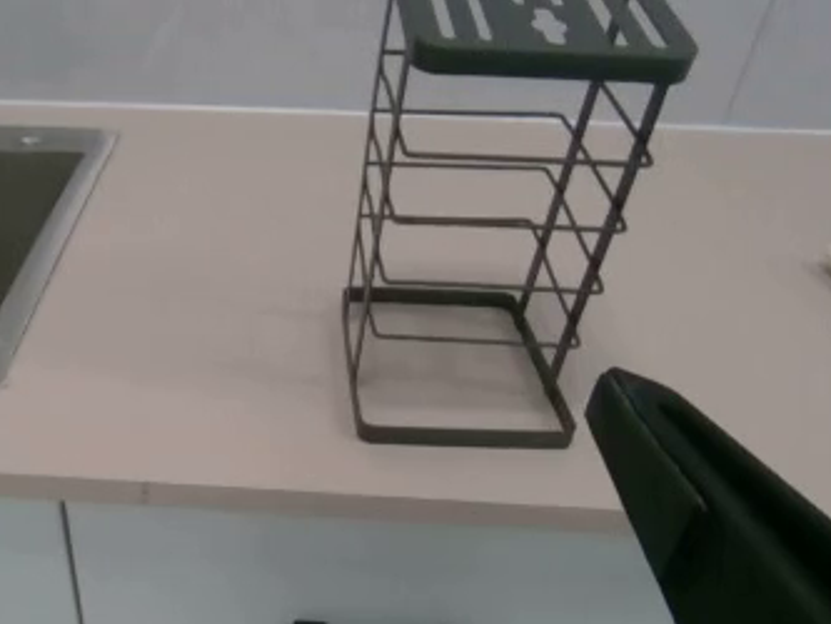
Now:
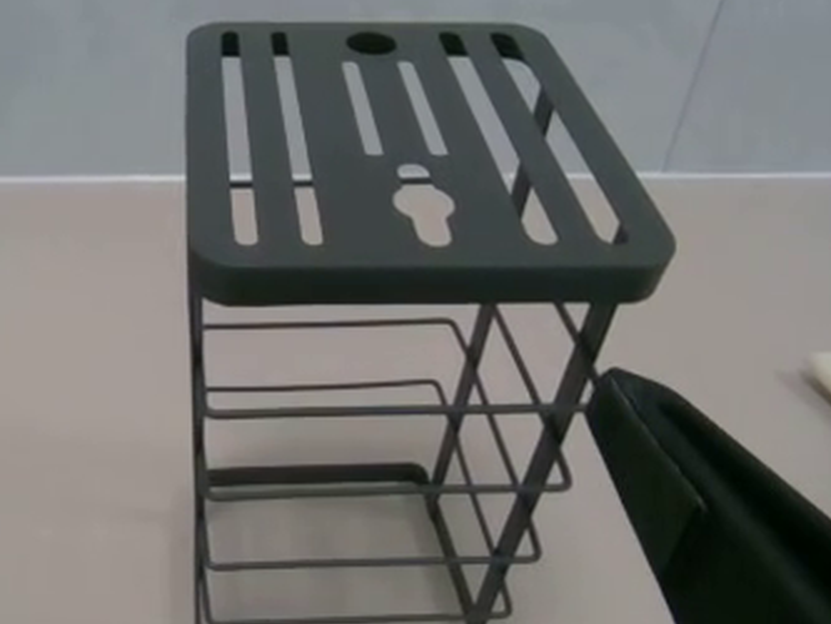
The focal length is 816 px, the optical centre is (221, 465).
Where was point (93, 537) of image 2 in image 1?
[266, 327]
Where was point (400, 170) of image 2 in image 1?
[535, 11]
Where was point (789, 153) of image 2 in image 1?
out of view
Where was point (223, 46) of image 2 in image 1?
out of view
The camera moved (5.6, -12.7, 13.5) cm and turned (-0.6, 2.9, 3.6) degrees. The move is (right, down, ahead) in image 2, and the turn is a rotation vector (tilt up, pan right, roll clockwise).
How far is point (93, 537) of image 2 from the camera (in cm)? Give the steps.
Same point in image 1: (266, 327)
Lens distortion: small
Without the rotation = (266, 327) rotated by (0.6, -2.9, -3.6) degrees = (216, 317)
Parallax in y = 317 - 537 = -220 px
Pixels from centre = 317 - 465 = -148 px
Depth = (focal length * move down - pixels from centre * move ahead) / parallax = (816 * (-12.7) - (-148) * 13.5) / (-220) = (-10363.2 - (-1998)) / (-220) = -8365.2 / (-220) = 38.0 cm
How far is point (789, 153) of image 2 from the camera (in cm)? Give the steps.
Same point in image 1: out of view, so can't triangulate
Estimated depth ≈ 68.5 cm
